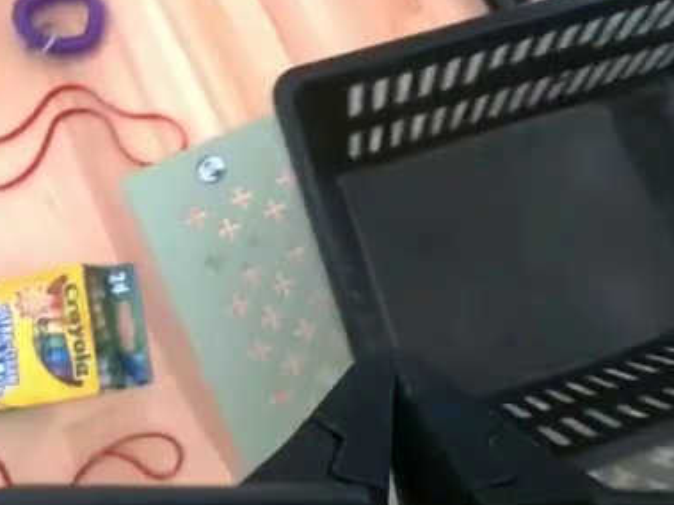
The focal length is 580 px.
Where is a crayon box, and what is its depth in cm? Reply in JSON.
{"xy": [29, 344], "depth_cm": 30.4}
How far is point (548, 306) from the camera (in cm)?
18.9
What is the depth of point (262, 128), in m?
0.194
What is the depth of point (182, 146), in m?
0.348
